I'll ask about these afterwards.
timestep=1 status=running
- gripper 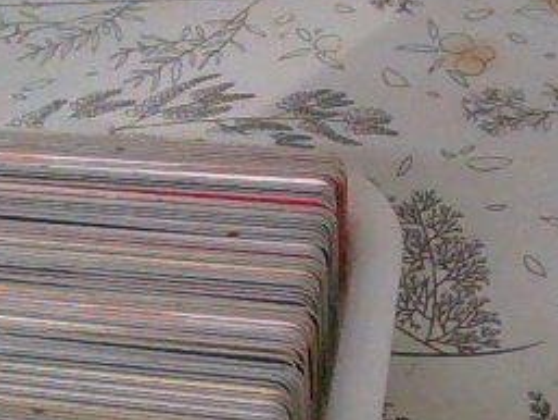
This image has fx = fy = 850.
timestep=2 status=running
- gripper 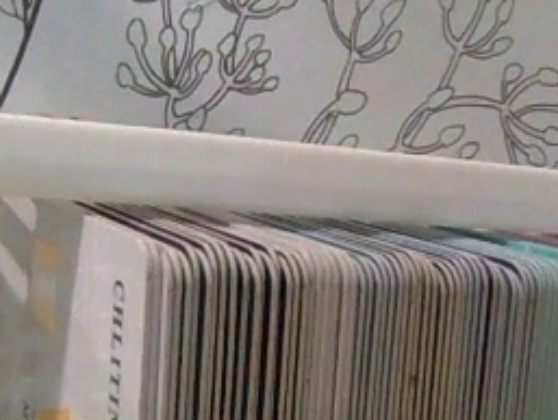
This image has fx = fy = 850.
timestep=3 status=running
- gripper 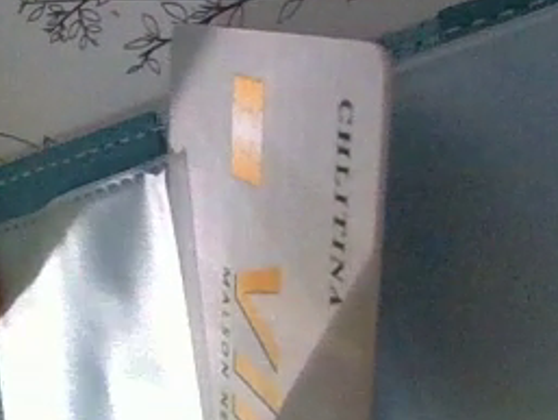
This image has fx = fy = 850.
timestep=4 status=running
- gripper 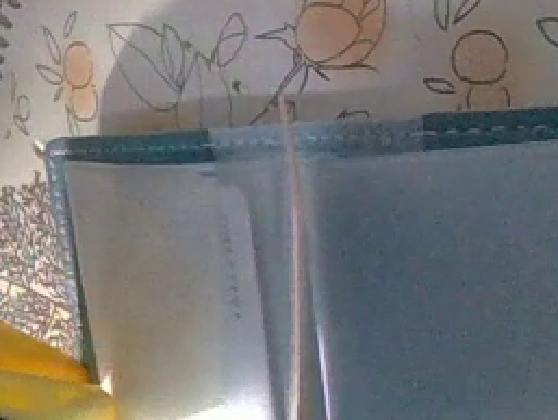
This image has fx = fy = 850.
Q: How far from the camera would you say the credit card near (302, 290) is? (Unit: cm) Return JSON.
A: {"answer_cm": 13.8}
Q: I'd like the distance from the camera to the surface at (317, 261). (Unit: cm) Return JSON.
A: {"answer_cm": 13.6}
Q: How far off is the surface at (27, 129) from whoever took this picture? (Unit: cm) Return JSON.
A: {"answer_cm": 20.2}
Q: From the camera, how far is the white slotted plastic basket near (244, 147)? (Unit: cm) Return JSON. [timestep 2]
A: {"answer_cm": 9.6}
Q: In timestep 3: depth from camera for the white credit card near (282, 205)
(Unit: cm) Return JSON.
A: {"answer_cm": 8.0}
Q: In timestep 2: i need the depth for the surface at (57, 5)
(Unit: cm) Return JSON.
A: {"answer_cm": 12.5}
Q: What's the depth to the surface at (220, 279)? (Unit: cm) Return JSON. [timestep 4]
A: {"answer_cm": 15.4}
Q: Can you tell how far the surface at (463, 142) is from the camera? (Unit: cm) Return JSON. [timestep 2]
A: {"answer_cm": 15.5}
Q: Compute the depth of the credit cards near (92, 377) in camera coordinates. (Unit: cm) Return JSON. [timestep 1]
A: {"answer_cm": 12.5}
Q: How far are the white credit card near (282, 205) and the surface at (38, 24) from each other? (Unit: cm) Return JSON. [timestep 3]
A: {"answer_cm": 6.9}
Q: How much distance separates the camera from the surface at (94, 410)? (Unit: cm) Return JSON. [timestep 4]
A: {"answer_cm": 17.0}
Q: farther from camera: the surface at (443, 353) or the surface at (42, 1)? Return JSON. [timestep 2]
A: {"answer": "surface at (42, 1)"}
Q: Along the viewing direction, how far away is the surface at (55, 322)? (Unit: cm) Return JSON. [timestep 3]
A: {"answer_cm": 13.3}
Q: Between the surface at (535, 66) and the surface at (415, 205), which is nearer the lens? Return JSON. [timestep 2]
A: {"answer": "surface at (415, 205)"}
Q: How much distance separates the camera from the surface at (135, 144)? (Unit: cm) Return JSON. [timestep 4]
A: {"answer_cm": 16.7}
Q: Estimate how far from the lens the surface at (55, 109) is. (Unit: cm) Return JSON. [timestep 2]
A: {"answer_cm": 12.8}
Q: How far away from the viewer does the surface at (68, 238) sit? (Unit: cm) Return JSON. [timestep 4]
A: {"answer_cm": 19.1}
